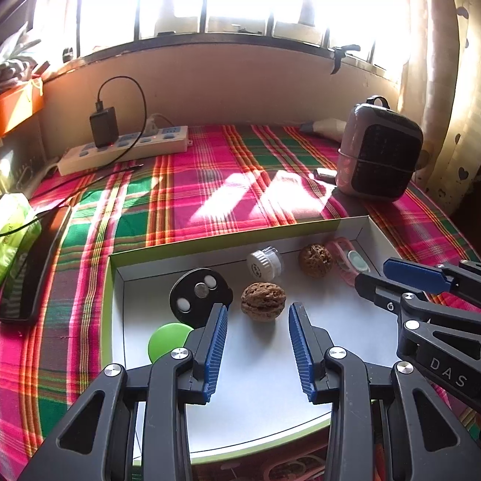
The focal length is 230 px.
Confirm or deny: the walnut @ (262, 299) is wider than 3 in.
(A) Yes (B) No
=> (B) No
